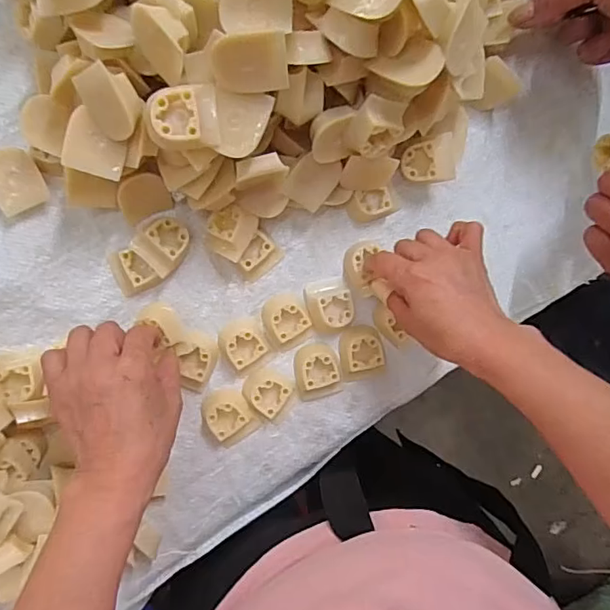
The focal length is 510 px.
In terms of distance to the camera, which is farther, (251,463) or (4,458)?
(251,463)

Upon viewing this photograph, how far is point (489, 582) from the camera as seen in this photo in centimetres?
29.6

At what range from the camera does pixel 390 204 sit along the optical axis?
17.11 inches

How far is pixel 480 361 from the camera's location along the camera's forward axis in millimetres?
346

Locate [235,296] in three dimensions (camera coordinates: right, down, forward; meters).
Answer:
(-0.060, -0.008, 0.434)

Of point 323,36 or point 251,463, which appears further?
point 251,463

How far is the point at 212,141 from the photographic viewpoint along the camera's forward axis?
332mm

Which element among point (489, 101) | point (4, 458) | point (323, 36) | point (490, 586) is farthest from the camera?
point (489, 101)

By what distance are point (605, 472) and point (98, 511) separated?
0.961ft

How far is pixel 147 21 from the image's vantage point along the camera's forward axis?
1.009 feet

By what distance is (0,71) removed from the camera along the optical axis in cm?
39.0

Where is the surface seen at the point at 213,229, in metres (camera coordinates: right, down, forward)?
(-0.074, -0.060, 0.406)

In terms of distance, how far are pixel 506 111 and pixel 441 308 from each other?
22.0cm

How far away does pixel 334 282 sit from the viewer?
0.446 m

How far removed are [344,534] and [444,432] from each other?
927 mm

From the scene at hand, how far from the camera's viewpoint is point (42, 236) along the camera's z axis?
1.322 ft

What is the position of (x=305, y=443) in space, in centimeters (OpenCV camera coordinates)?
(0.0, 12.3, 45.3)

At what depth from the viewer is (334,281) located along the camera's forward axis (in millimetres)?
446

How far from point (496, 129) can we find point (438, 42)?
14.8 centimetres

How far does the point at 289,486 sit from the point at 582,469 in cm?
24.3

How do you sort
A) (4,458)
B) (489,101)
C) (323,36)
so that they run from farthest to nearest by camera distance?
(489,101), (4,458), (323,36)

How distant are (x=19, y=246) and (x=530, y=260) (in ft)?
1.450

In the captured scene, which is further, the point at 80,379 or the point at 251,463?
the point at 251,463
